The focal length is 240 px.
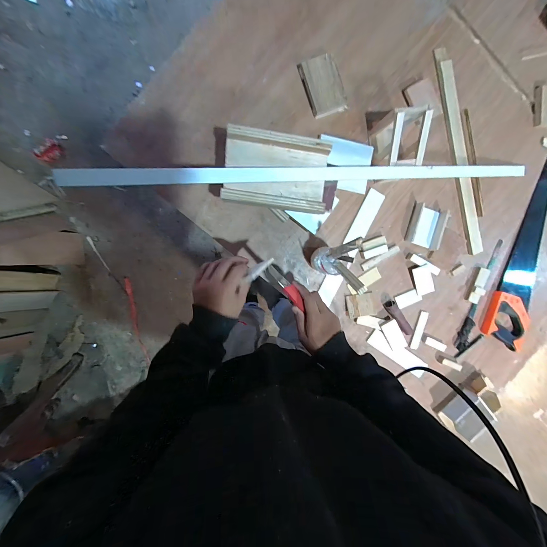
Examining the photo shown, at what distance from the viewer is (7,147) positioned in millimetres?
1126

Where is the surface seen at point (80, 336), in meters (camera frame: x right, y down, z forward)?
(-0.969, 0.316, 1.231)

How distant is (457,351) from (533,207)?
1.455 feet

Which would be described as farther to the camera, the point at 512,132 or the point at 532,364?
the point at 532,364

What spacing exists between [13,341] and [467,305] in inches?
70.32

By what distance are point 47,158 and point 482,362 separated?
1850mm

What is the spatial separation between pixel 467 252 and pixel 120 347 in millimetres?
1532

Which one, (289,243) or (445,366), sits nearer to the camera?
(289,243)

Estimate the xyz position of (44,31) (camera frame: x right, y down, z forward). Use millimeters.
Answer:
(-1034, -1095, 1105)

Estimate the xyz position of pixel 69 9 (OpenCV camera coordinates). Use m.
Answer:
(-0.943, -1.218, 1.129)

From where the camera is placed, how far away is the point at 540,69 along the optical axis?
0.645 m

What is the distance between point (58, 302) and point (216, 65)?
4.232 ft

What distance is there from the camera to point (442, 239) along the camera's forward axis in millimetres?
618

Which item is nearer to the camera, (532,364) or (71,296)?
(71,296)

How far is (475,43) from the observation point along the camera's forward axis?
0.615 m

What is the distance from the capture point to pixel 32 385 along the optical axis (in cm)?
123.9

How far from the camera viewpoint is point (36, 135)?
116.2 cm

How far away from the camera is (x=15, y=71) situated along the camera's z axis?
1.095 m

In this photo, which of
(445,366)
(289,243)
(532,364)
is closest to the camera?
(289,243)

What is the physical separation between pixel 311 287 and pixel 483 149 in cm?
58.2

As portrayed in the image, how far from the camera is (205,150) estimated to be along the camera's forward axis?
55.2cm

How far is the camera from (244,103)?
1.832ft

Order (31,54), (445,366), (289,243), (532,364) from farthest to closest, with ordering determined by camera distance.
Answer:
(532,364) > (31,54) > (445,366) > (289,243)
